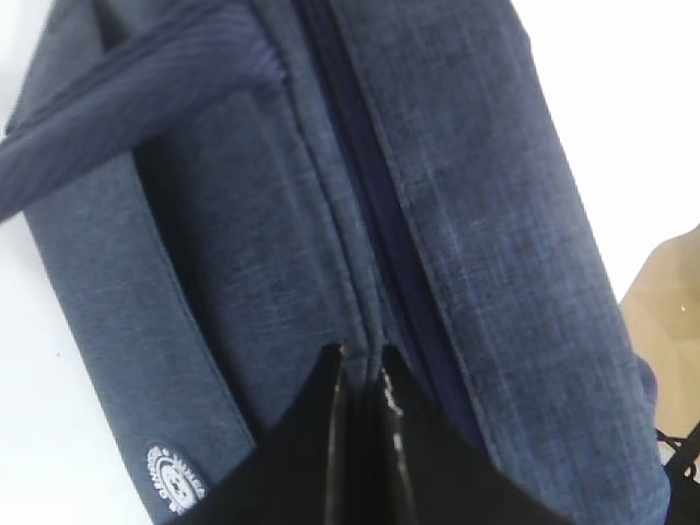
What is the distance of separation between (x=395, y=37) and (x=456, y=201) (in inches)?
1.55

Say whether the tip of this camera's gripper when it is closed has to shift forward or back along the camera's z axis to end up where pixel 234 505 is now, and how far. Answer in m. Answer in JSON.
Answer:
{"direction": "back", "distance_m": 0.056}

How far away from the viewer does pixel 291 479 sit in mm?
71

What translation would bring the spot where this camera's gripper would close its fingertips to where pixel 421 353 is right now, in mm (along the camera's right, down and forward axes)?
(14, -6, 5)

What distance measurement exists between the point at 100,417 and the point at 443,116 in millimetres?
243

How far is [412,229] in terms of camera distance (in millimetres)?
122

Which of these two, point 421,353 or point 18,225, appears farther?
point 18,225

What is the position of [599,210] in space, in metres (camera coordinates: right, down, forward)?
(0.187, -0.026, 0.405)

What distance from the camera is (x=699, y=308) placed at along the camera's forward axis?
41.78 inches

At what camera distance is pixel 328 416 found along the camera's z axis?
0.087 m

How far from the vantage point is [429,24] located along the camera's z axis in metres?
0.122

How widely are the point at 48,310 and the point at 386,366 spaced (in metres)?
0.227

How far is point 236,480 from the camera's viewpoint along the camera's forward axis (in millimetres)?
71

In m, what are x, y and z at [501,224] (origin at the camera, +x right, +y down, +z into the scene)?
(0.035, -0.005, 0.124)

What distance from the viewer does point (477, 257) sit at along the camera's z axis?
12.3 centimetres

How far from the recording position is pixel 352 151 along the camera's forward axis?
4.85 inches

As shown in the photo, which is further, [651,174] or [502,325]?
[651,174]

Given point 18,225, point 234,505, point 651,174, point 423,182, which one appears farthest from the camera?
point 651,174

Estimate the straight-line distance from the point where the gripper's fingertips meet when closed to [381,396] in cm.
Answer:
2.2

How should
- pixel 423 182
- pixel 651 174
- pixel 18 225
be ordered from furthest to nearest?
pixel 651 174
pixel 18 225
pixel 423 182

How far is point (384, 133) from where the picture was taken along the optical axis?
0.121 metres

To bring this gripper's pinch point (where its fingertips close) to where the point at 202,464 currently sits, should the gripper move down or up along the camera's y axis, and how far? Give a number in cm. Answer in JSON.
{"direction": "down", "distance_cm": 3.4}

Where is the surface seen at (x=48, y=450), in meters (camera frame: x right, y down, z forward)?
(-0.148, 0.101, 0.267)

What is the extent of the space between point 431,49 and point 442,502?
0.309ft

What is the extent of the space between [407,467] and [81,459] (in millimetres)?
256

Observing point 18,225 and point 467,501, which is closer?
point 467,501
